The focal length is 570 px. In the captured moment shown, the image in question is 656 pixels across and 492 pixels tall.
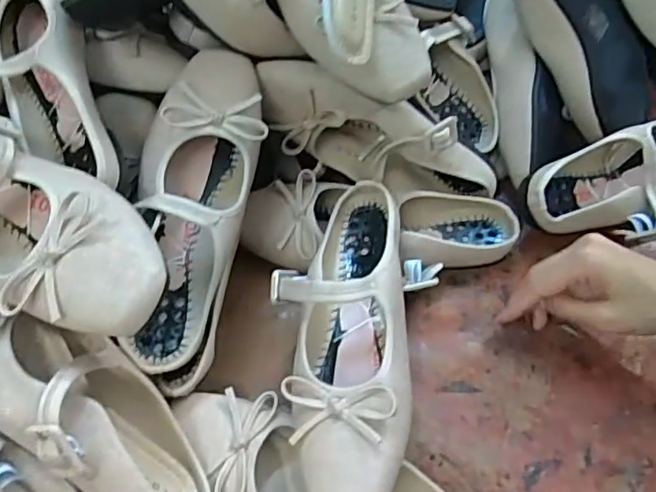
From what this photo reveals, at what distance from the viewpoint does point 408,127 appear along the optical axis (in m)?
0.48

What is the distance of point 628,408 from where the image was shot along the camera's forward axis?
0.46m

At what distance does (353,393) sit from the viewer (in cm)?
37.2

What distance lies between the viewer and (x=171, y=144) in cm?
40.2

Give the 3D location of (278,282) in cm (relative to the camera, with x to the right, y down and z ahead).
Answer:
(-3.7, 2.6, 42.2)

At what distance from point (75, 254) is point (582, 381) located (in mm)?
389

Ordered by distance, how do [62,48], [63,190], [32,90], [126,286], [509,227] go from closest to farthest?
[126,286] → [63,190] → [62,48] → [32,90] → [509,227]

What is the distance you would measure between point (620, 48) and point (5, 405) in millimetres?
556

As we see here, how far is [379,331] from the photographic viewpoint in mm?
431

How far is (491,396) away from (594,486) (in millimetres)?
90

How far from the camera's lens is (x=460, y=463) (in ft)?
1.45

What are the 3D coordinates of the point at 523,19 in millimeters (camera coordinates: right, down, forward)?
(174, -203, 510)

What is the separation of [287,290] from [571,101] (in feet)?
1.10

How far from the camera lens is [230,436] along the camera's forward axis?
396 mm

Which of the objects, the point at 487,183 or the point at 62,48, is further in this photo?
the point at 487,183

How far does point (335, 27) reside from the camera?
0.36m

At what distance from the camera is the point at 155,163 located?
408 mm

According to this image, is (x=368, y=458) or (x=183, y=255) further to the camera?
(x=183, y=255)

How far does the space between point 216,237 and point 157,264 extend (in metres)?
0.08

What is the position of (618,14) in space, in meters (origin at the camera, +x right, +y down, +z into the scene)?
(0.260, -0.208, 0.515)

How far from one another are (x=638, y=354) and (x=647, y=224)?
10.9 cm

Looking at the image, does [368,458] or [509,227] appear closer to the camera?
[368,458]

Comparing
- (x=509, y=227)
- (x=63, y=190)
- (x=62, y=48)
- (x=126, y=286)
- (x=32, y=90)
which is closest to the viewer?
(x=126, y=286)
